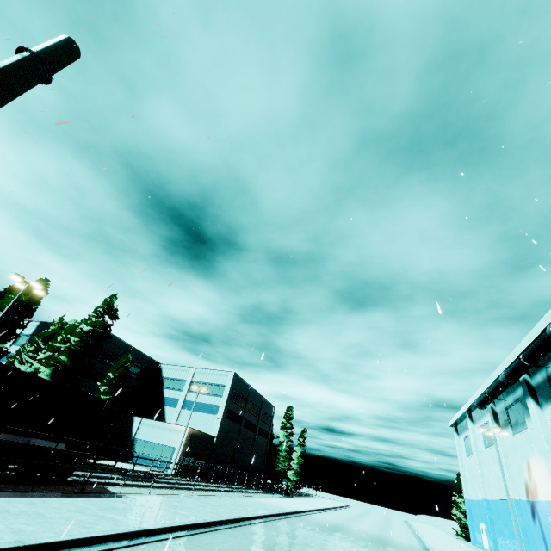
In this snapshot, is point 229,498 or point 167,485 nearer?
point 167,485

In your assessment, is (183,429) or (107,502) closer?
(107,502)

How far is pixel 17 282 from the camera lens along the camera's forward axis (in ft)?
63.0

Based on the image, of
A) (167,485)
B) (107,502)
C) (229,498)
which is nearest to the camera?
(107,502)

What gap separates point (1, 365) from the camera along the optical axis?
39.2 ft

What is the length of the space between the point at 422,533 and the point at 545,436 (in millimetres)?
24536

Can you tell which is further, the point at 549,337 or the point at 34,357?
the point at 34,357

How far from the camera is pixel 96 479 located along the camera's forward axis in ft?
59.0

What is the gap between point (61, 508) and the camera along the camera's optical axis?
33.8 ft

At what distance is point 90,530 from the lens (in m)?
8.74

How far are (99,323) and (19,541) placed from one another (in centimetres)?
2282

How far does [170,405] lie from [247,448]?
664 inches

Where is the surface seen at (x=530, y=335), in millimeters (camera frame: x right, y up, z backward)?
(20775, -4870, -22422)

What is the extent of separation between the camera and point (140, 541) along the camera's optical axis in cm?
955

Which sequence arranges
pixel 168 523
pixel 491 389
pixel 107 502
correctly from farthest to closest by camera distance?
pixel 491 389 > pixel 107 502 > pixel 168 523

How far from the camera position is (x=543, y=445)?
860 inches

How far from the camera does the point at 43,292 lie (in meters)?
19.8

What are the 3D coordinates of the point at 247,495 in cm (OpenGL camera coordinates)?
(-312, -2451, -3070)

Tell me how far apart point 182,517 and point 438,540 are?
115 feet

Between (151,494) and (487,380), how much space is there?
35038 millimetres

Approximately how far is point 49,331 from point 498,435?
53655 millimetres

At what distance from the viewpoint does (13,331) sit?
2834 cm

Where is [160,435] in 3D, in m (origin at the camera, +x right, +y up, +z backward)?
(-15.32, -21.29, -36.72)
